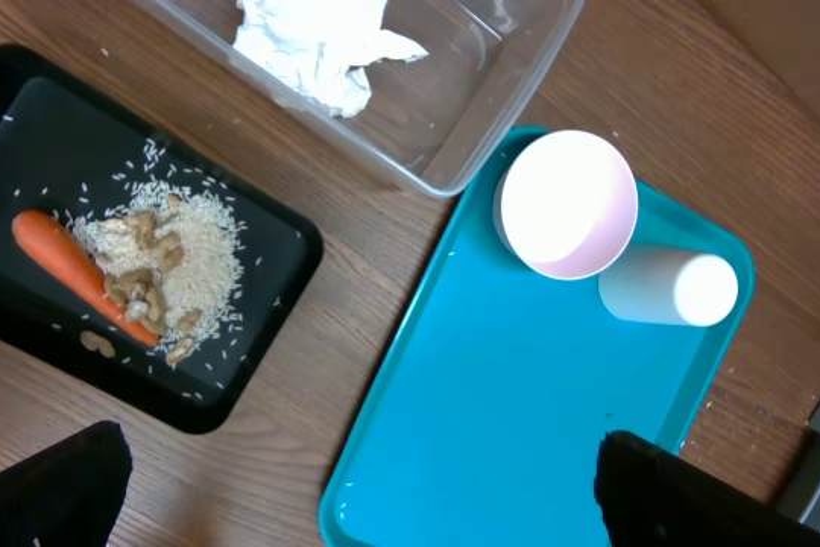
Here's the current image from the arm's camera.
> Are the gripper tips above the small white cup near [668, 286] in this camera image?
No.
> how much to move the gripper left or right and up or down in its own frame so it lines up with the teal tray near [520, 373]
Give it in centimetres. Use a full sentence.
In gripper coordinates, pointing the fingers straight at the teal tray near [520, 373] calls for a shift of 14.2 centimetres right and 20.8 centimetres down.
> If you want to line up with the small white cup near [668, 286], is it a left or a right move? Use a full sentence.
The small white cup near [668, 286] lies to the gripper's right.
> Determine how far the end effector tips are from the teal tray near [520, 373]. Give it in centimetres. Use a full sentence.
The separation between the fingertips and the teal tray near [520, 373] measures 39.0 centimetres.
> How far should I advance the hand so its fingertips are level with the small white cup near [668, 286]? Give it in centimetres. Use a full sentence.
The remaining forward travel before the fingers are even with the small white cup near [668, 286] is 27.3 centimetres.
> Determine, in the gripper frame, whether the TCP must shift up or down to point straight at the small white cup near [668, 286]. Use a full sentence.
In the gripper's frame, the vertical direction toward the small white cup near [668, 286] is down.
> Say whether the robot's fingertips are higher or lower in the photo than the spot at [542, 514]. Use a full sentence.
The robot's fingertips are higher in the photo.
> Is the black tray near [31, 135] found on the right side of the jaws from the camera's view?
no
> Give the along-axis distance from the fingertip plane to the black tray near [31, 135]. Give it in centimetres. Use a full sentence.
Measured along the approach axis, the fingertips are short of the black tray near [31, 135] by 30.7 centimetres.
